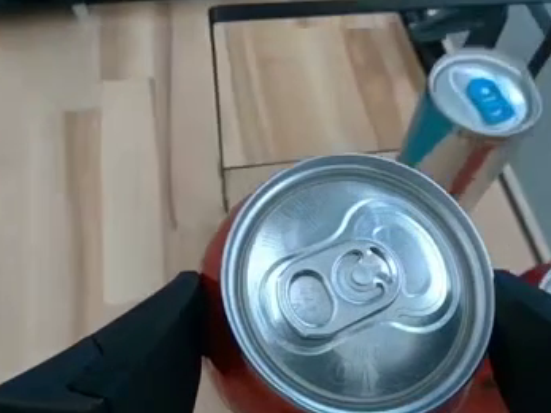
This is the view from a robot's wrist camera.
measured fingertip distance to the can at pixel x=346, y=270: 1.2 cm.
